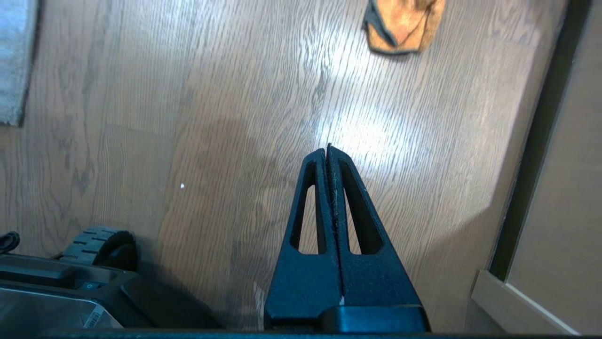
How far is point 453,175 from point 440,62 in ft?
0.687

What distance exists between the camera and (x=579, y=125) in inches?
17.60

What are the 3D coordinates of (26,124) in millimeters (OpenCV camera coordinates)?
(-513, -81, 560)

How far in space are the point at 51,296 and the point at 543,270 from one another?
65.4cm

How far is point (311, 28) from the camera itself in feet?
1.772

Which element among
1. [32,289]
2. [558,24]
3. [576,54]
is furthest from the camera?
[558,24]

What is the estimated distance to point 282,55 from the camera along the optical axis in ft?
1.786

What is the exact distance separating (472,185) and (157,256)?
24.02 inches

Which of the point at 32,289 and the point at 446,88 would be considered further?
the point at 446,88

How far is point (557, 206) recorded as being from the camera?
45.3 centimetres

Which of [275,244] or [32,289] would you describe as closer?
[32,289]

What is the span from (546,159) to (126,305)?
656 millimetres

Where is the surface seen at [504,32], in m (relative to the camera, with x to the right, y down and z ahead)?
(0.376, -0.248, 0.543)

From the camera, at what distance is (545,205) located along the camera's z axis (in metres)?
0.475

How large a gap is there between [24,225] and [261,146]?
19.19 inches

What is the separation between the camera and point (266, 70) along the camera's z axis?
0.547 meters

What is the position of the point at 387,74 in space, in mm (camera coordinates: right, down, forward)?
(160, -171, 547)

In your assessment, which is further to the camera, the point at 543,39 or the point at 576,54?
the point at 543,39

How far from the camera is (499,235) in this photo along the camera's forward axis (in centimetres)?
54.7

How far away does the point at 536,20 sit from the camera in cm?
54.2

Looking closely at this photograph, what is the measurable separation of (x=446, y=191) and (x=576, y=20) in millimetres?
355

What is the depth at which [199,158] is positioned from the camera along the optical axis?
0.563 metres

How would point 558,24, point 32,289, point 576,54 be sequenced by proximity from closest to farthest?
point 32,289 < point 576,54 < point 558,24
